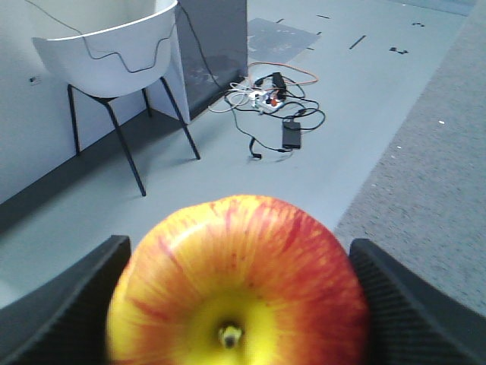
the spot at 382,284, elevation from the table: 37.3 centimetres
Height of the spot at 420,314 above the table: 38.3 centimetres
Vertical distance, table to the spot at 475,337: 38.7 centimetres
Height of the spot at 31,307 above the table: 38.1 centimetres
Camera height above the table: 45.5 centimetres
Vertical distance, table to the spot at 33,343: 38.8 centimetres
